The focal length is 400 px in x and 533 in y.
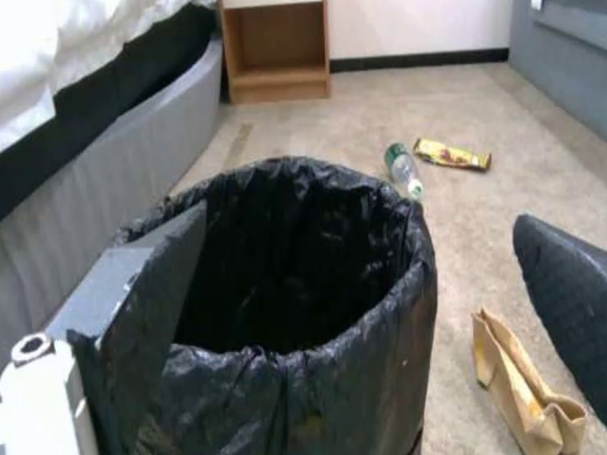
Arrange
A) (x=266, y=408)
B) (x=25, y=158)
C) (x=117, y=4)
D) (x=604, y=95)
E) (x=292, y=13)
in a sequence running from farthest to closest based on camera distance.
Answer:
1. (x=292, y=13)
2. (x=604, y=95)
3. (x=117, y=4)
4. (x=25, y=158)
5. (x=266, y=408)

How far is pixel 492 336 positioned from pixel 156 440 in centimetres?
49.2

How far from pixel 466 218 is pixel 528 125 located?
547mm

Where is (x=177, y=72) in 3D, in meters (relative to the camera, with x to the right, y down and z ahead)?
(-0.369, -0.342, 1.204)

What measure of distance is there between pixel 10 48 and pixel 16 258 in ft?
0.883

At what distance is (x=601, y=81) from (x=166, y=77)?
122.2 cm

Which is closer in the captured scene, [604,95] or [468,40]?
[604,95]

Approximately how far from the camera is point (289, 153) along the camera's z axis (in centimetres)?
121.5

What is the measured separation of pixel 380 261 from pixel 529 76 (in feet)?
4.871

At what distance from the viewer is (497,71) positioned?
1.664 metres

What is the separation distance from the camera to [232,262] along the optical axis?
17.48 inches

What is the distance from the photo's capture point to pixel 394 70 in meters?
1.802

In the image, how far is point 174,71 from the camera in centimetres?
118.5

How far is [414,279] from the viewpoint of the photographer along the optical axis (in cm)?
26.9

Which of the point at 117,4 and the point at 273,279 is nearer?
the point at 273,279

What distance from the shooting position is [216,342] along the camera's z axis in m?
0.453

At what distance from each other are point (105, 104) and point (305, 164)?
1.944 ft

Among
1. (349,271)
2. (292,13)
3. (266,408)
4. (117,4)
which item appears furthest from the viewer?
(292,13)

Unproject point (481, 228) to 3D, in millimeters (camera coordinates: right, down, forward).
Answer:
(381, 1, 835)

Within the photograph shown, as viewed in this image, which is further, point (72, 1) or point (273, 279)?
point (72, 1)

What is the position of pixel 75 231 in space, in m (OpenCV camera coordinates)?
(-0.431, 0.006, 0.784)

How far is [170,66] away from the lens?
1165 millimetres

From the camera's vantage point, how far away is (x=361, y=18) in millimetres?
1773
